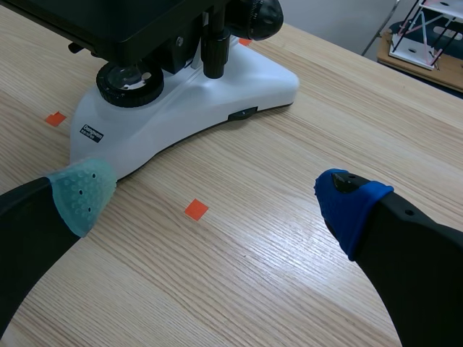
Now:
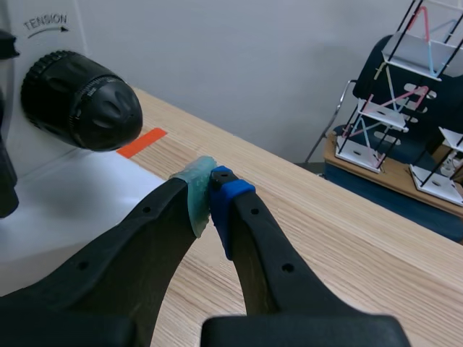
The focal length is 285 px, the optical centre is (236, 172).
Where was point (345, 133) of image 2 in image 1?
[401, 30]
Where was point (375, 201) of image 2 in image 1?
hidden
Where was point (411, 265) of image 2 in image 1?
[447, 124]
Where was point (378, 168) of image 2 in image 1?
[432, 64]
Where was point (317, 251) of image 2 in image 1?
[378, 114]
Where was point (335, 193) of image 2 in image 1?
[393, 76]
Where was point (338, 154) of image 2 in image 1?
[392, 52]
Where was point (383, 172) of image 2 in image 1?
[437, 69]
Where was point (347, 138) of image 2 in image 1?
[403, 35]
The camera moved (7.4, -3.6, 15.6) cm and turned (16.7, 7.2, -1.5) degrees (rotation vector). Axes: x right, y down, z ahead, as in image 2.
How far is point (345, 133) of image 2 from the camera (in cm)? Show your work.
Same point in image 1: (401, 30)
Lens distortion: small
With the camera's turn undone = (401, 30) rotated by (-16.7, -7.2, 1.5) degrees = (346, 131)
Shift in y = 131 - 133 = -2 px, too small to triangulate
Estimated depth ≈ 104.9 cm
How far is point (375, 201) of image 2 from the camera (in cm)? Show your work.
Same point in image 1: hidden, so can't triangulate
Estimated depth ≈ 90.2 cm
